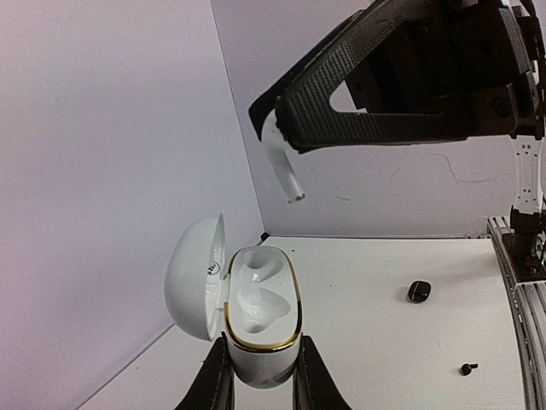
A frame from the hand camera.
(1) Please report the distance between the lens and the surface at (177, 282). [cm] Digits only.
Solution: 7.6
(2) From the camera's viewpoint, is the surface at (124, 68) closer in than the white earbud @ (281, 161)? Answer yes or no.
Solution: no
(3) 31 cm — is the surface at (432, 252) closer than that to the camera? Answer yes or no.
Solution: no
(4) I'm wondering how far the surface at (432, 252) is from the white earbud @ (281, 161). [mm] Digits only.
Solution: 714
